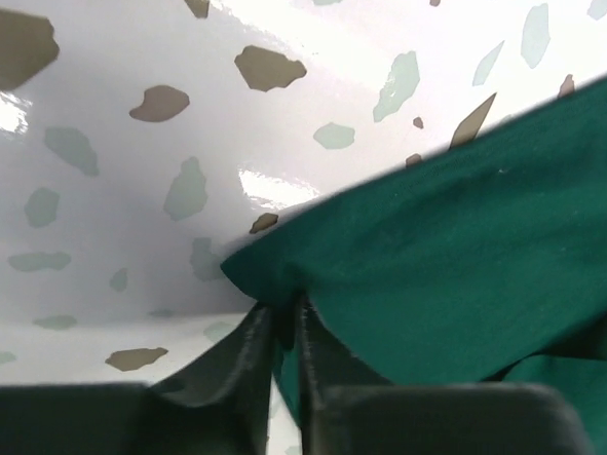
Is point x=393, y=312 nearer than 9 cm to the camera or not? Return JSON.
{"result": false}
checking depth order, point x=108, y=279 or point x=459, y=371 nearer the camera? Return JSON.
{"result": "point x=108, y=279"}
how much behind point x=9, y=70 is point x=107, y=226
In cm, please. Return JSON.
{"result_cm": 2.6}
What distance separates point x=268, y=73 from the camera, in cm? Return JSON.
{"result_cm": 10.5}
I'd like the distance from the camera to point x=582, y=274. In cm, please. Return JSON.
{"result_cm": 22.9}
